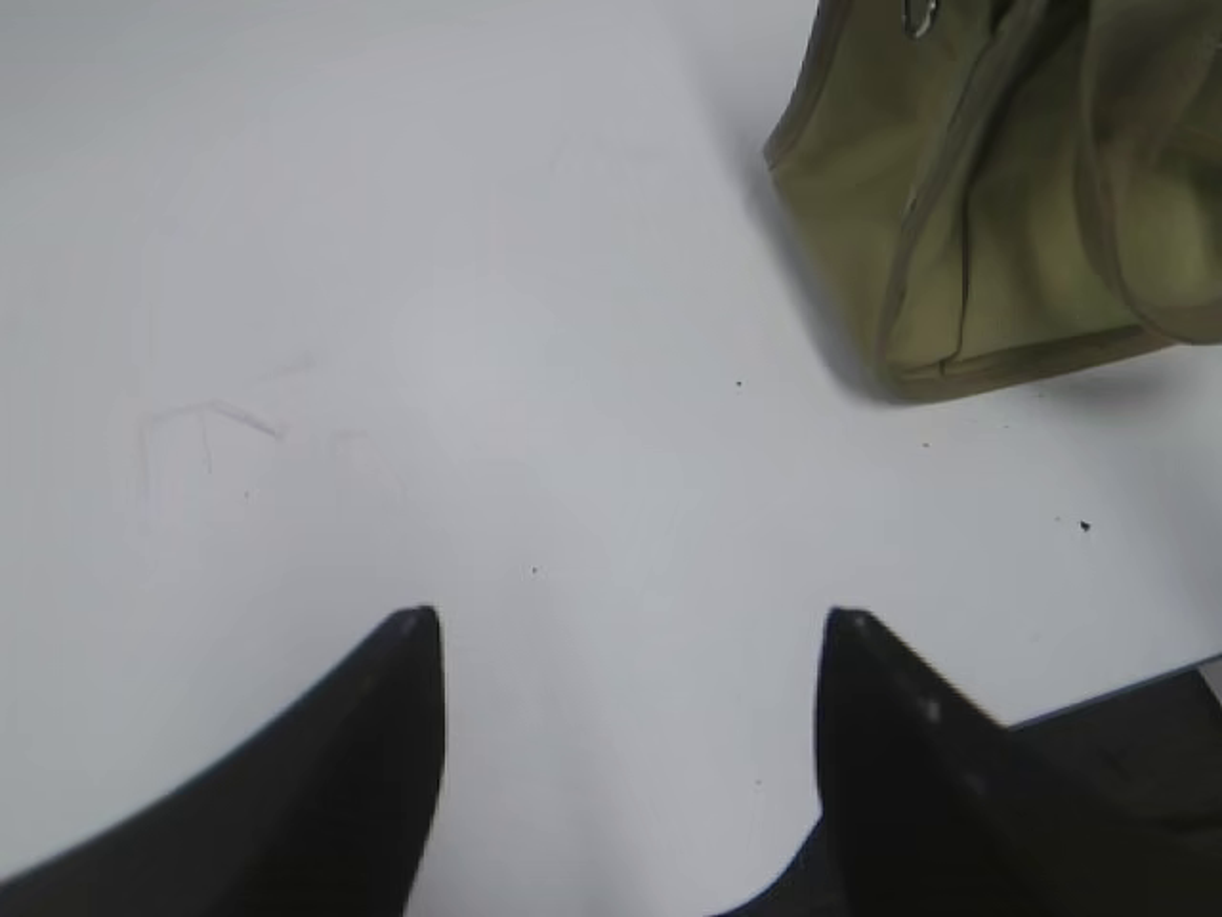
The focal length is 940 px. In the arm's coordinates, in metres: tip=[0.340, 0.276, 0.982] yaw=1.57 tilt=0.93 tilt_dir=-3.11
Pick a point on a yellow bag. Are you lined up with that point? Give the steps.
Yellow bag: pixel (993, 213)
Going straight down, the gripper lands at: (649, 898)
Offset right in the picture: about 0.126 m
Offset up in the picture: about 0.210 m
Picture right, in the arm's axes = (cos(yaw), sin(yaw)) = (cos(1.57), sin(1.57)) = (0.001, 1.000)
Picture up, in the arm's axes = (-sin(yaw), cos(yaw)) = (-1.000, 0.001)
Move = offset right * picture right + offset up * picture up = 0.126 * (0.001, 1.000) + 0.210 * (-1.000, 0.001) = (-0.210, 0.126) m
Target = tip + move = (0.340, 0.276) + (-0.210, 0.126) = (0.130, 0.402) m
Length of the move = sqrt((-0.210)^2 + 0.126^2) = 0.245 m
Lined up (within 0.02 m)? 0.245 >= 0.02, so no
